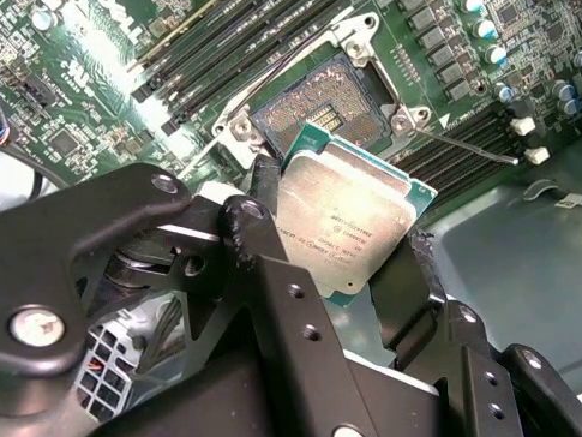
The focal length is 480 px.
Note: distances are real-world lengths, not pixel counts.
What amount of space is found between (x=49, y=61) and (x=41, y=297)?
217 mm

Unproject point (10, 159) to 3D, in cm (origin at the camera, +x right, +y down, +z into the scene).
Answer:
(-16.4, -3.5, 28.2)

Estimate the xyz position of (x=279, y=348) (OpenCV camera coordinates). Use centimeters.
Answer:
(-0.2, 2.1, 7.4)

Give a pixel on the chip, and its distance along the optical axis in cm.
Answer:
(343, 215), 14.3 cm

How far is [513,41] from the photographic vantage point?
24.0 centimetres

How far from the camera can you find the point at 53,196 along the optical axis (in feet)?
0.29

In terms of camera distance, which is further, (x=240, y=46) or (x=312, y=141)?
(x=240, y=46)

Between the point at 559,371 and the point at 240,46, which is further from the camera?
the point at 240,46

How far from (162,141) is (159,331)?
0.479ft

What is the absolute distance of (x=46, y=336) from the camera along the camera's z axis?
62 millimetres

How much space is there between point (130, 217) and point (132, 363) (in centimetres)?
27.7

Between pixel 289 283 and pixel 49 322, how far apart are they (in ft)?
0.14

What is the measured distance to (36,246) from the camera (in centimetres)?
7.5

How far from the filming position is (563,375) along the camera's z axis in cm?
17.2

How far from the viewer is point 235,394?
7.0 cm

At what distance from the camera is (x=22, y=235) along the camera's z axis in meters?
0.08

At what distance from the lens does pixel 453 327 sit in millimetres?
112

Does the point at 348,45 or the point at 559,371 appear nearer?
the point at 559,371
